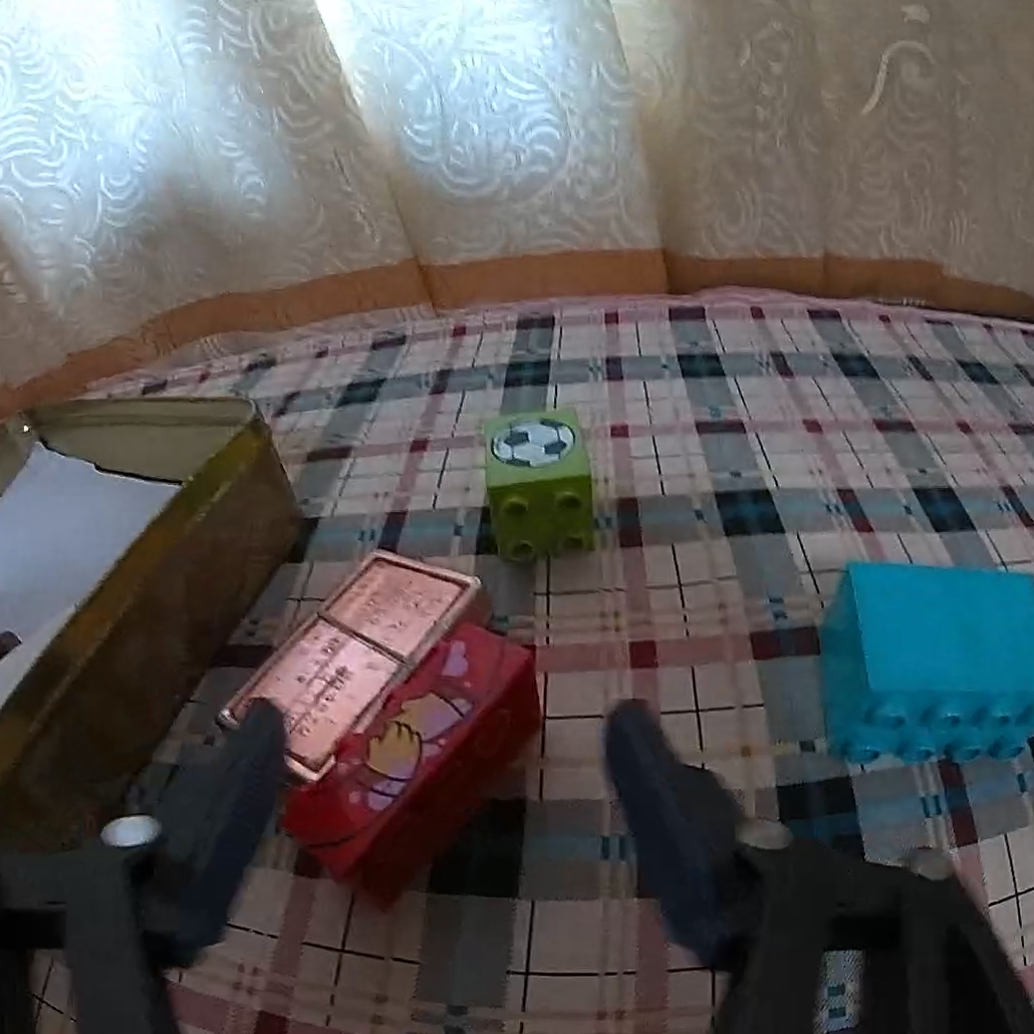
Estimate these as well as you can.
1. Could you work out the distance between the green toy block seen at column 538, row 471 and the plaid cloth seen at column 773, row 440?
4 inches.
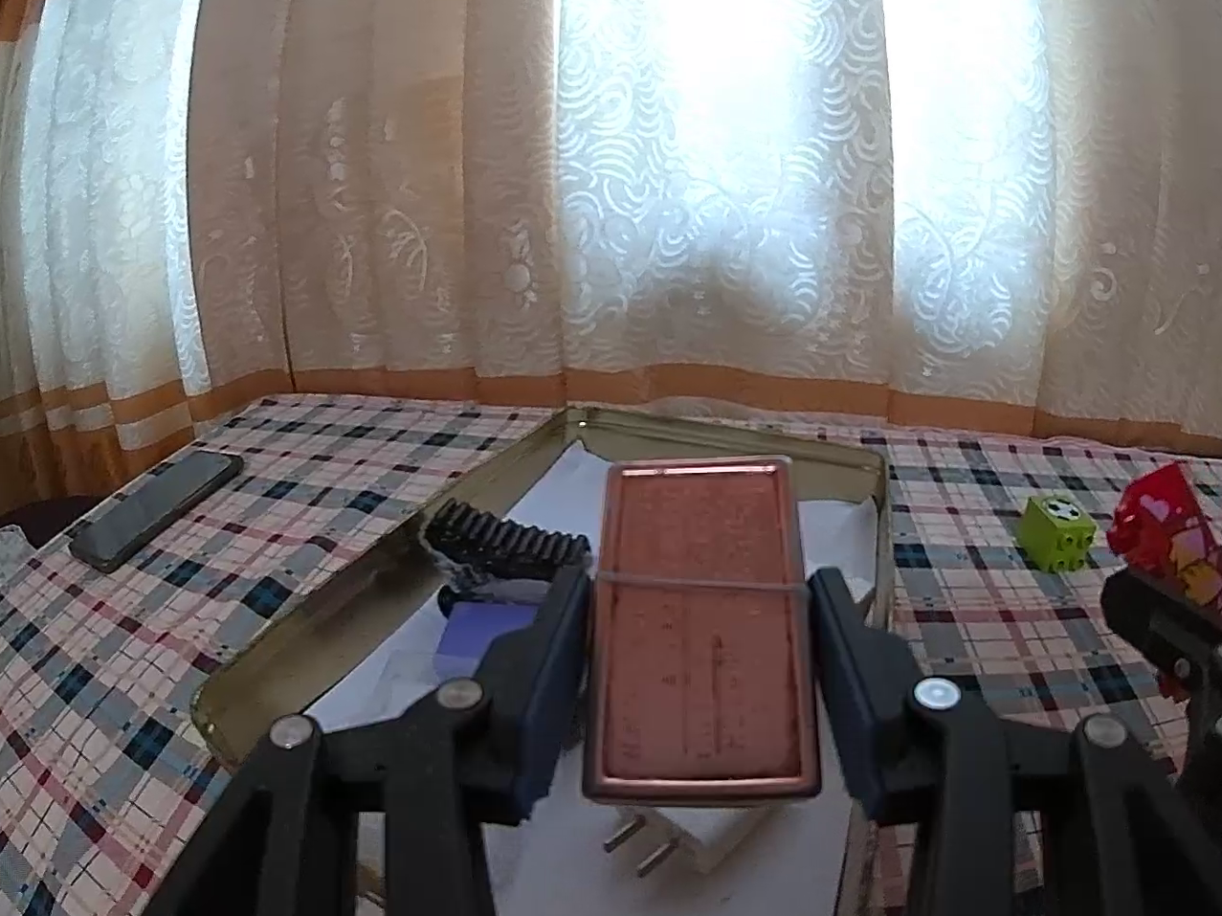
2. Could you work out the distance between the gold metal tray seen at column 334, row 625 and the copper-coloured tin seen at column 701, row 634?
6 inches.
